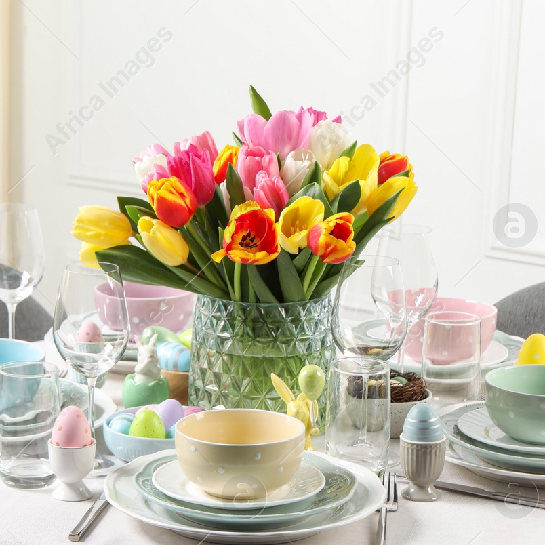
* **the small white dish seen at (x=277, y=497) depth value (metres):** 1.4
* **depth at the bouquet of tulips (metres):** 1.5
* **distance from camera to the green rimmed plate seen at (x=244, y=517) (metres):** 1.4
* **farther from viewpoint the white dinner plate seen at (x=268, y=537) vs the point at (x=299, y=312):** point at (x=299, y=312)
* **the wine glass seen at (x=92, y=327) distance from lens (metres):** 1.6
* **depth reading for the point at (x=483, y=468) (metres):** 1.6
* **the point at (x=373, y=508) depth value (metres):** 1.4
